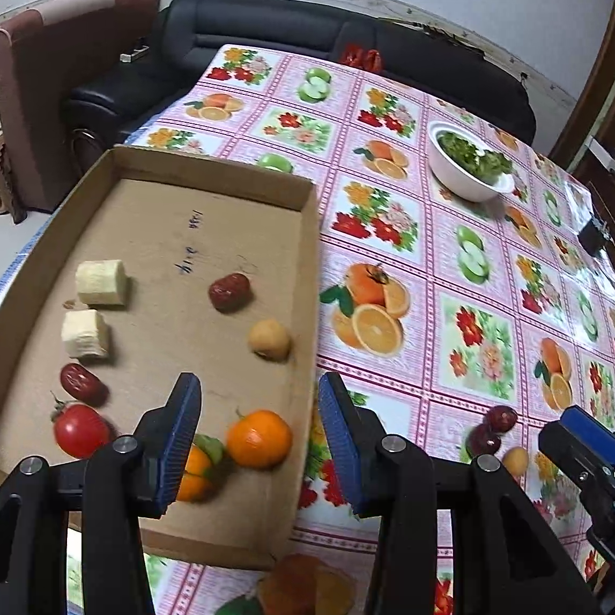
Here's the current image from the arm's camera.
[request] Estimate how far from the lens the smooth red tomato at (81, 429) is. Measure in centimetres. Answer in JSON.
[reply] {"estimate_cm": 15.5}
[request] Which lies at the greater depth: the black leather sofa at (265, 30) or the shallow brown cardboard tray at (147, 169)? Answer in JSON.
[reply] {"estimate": "black leather sofa"}
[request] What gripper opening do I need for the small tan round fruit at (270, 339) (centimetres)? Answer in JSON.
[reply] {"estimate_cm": 3.1}
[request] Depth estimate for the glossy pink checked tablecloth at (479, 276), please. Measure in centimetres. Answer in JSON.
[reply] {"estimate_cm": 30.6}
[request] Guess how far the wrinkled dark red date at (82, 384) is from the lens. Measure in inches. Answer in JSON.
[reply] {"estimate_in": 7.1}
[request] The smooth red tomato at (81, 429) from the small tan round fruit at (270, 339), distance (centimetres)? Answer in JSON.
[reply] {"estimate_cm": 13.1}
